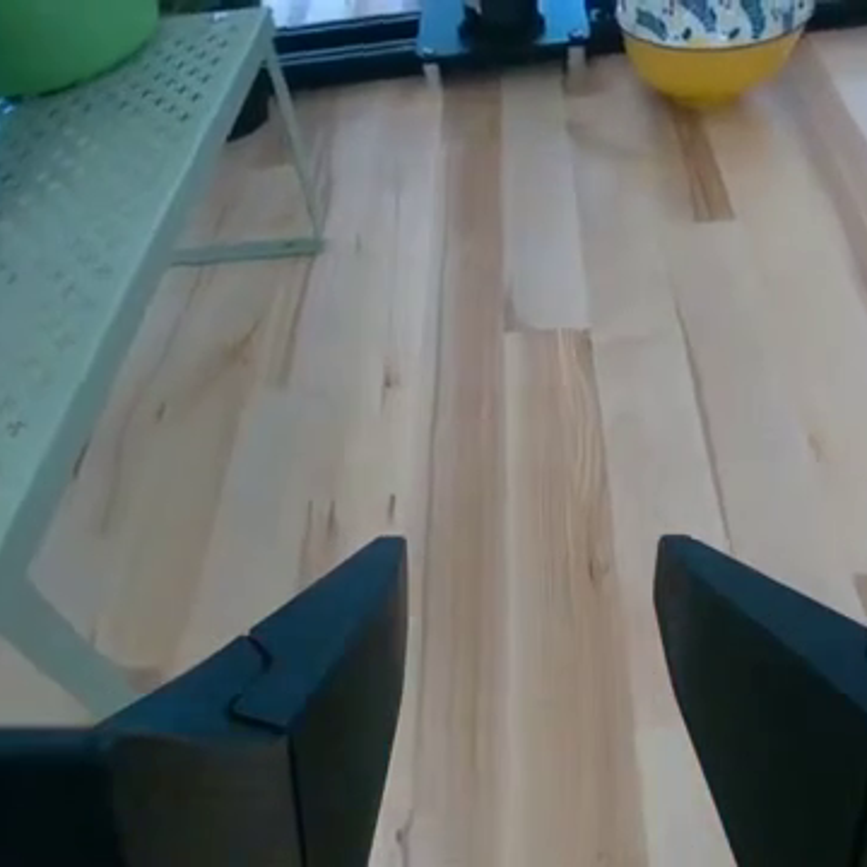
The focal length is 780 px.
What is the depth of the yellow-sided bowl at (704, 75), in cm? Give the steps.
Physical span ≈ 8.8 cm
Edges: (637, 70), (781, 68)
Span in the image = √((781 - 637)² + (70 - 68)²) = 144 px
Depth = focal length · physical span / span in the image = 780 · 8.8 / 144 = 47.7 cm
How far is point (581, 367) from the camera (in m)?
0.378
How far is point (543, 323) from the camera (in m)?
0.401
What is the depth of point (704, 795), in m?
0.251
